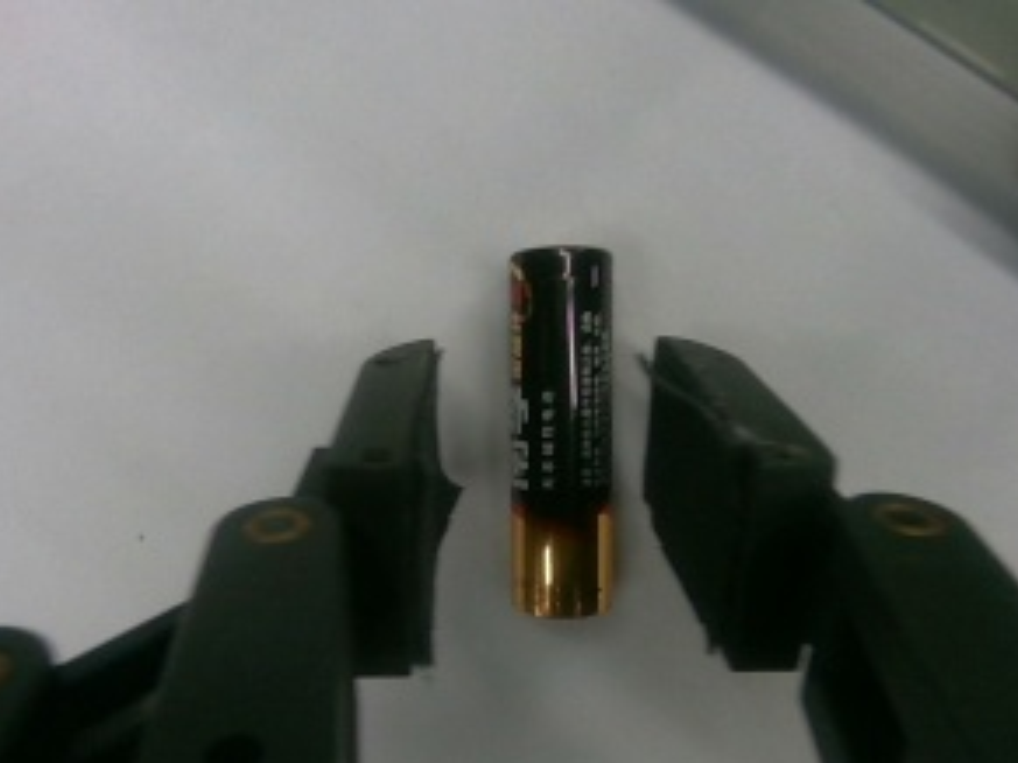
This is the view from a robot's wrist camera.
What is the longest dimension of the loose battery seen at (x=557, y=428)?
4.9 centimeters
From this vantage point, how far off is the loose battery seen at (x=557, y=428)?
10.0 centimeters
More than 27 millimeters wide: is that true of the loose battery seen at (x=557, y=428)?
no
